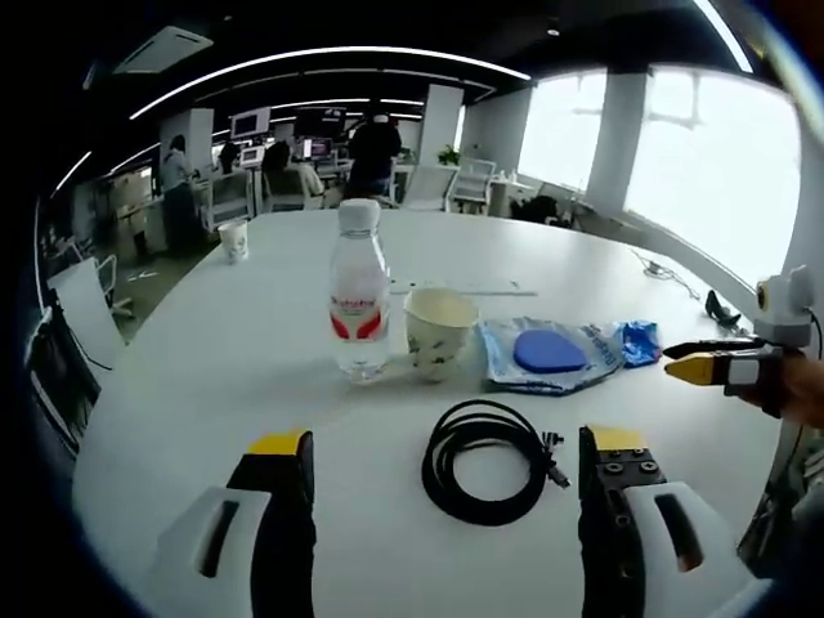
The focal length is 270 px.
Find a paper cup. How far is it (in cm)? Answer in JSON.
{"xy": [442, 316], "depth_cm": 28.5}
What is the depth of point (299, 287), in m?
0.412
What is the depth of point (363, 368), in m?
0.258
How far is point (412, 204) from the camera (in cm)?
198.1
